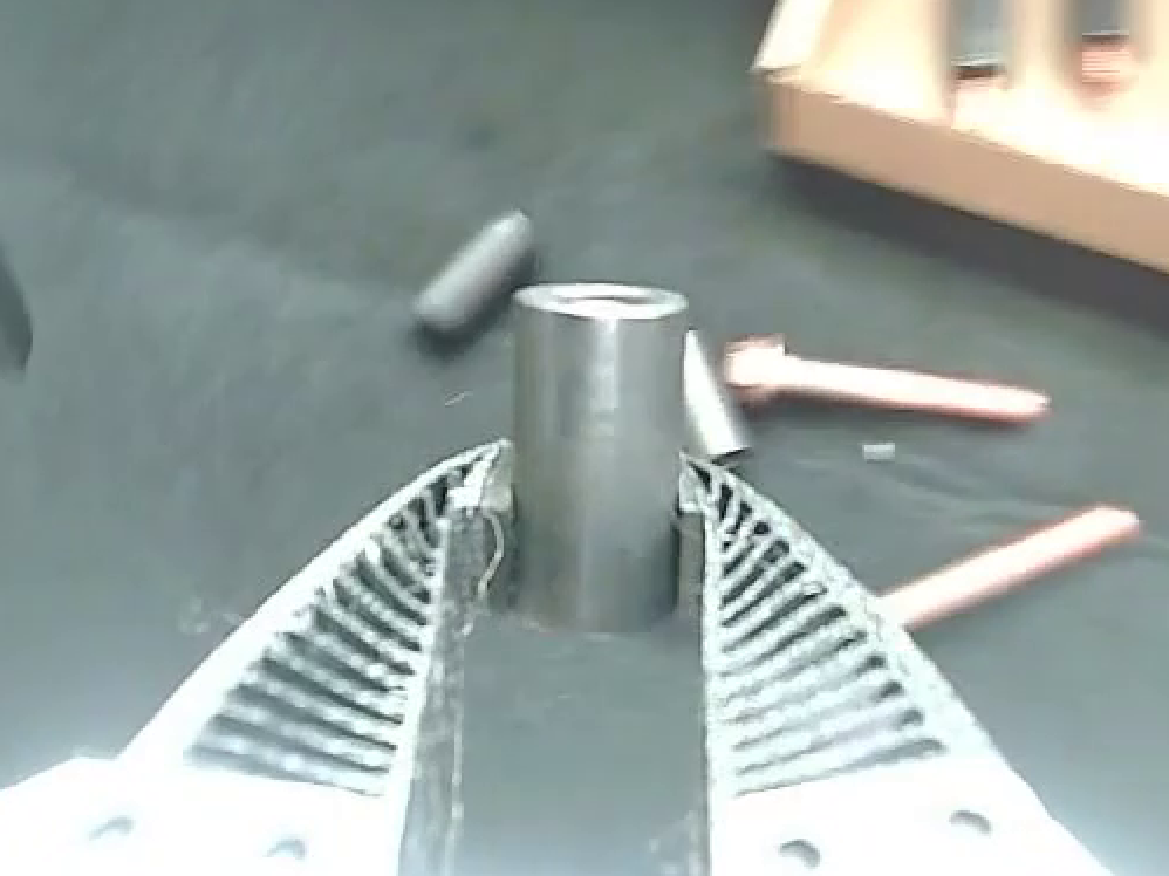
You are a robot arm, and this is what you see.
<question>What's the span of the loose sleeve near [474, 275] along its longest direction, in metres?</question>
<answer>0.045 m</answer>
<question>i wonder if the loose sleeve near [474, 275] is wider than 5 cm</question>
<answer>no</answer>
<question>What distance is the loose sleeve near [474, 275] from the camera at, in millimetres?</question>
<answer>307 mm</answer>
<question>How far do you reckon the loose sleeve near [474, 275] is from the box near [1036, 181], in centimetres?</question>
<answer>15.5 cm</answer>
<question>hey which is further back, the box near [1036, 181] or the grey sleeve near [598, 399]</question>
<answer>the box</answer>
